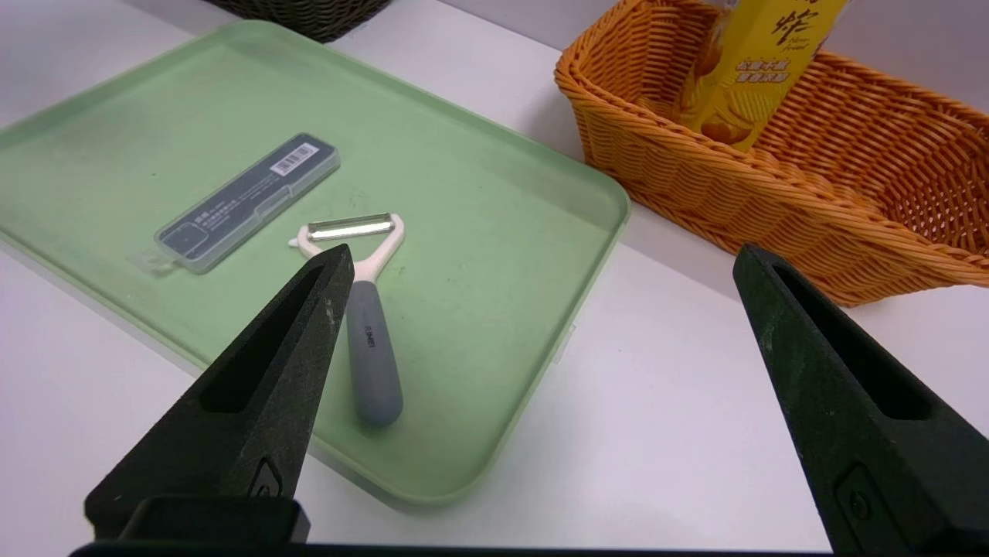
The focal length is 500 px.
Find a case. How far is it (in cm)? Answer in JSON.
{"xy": [247, 201], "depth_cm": 31.0}
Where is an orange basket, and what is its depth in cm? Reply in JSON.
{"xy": [773, 201], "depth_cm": 29.2}
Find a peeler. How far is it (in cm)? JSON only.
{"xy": [372, 309], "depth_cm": 27.3}
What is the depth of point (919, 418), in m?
0.072
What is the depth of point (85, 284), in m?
0.280
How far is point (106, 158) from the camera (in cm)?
33.6
